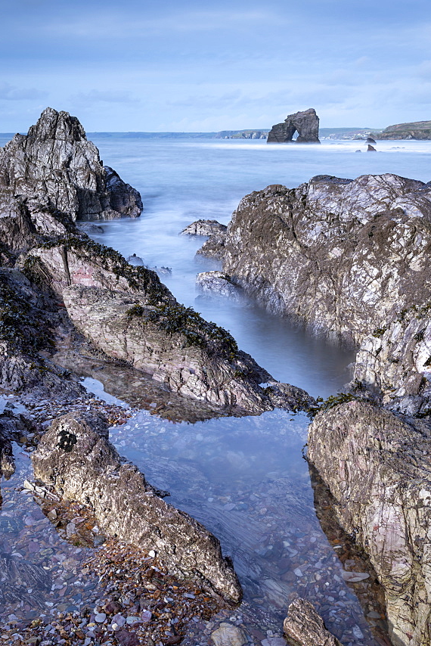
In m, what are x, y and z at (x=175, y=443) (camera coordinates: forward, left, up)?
(9.24, 0.74, -2.20)

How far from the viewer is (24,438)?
8.85 meters

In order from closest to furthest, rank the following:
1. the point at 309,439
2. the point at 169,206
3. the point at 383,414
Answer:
the point at 383,414 < the point at 309,439 < the point at 169,206

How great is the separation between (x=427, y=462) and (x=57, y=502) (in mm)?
5196

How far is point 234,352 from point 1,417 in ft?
18.0

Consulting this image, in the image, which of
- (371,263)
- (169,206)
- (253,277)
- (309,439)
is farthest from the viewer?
(169,206)

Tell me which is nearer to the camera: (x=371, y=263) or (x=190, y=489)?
(x=190, y=489)

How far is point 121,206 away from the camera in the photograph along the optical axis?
43.1 meters

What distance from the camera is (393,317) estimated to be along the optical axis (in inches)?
605

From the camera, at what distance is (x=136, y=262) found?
28.8 m

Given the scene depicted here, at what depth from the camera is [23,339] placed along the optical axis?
11888 mm

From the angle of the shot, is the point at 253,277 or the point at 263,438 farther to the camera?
the point at 253,277

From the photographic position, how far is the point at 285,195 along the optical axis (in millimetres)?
22114

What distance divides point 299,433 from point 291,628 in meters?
4.81

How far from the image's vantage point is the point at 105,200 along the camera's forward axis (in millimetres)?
41608

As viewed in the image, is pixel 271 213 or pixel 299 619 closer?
pixel 299 619

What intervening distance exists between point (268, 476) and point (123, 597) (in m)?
3.50

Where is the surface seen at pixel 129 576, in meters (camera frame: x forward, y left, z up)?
(6.07, 1.03, -3.05)

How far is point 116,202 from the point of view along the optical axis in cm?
4303

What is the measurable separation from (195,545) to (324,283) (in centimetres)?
1362

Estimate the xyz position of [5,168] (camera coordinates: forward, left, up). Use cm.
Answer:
(4147, 1722, 1269)

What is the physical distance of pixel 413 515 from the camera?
606 cm

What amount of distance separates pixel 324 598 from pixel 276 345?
11585 millimetres
